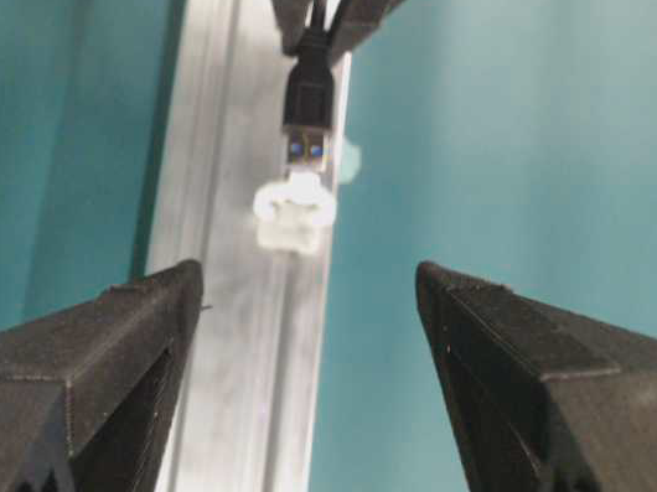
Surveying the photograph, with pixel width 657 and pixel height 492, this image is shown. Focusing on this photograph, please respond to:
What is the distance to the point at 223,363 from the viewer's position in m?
0.252

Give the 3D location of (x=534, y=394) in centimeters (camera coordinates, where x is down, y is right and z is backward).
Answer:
(1.6, 2.3, -8.7)

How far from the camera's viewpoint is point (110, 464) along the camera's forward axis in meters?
0.120

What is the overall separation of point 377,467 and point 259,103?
133mm

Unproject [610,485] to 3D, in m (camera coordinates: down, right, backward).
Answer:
(0.021, 0.025, -0.070)

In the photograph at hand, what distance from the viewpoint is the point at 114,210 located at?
28.0 cm

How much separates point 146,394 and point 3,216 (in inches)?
6.75

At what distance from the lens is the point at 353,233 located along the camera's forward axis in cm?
29.1

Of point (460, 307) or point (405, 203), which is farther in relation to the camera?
point (405, 203)

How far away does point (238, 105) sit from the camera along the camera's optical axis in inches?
10.72

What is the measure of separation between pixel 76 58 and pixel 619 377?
25.6 centimetres

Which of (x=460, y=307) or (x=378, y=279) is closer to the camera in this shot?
(x=460, y=307)

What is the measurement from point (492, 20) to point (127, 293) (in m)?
0.238

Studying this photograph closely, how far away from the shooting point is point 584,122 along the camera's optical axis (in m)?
0.312

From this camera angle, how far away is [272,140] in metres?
0.271

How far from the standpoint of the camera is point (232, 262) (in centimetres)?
25.8

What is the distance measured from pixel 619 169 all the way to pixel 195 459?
0.638 feet

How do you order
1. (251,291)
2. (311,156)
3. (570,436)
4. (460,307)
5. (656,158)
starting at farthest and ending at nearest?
(656,158)
(251,291)
(311,156)
(460,307)
(570,436)

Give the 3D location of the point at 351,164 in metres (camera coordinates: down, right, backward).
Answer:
(-0.031, 0.009, -0.297)

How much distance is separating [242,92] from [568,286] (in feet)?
0.461

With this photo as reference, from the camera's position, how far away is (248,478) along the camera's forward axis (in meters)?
0.248

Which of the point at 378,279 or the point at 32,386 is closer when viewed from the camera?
the point at 32,386

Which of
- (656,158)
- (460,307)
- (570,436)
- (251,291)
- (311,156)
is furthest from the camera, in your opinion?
(656,158)
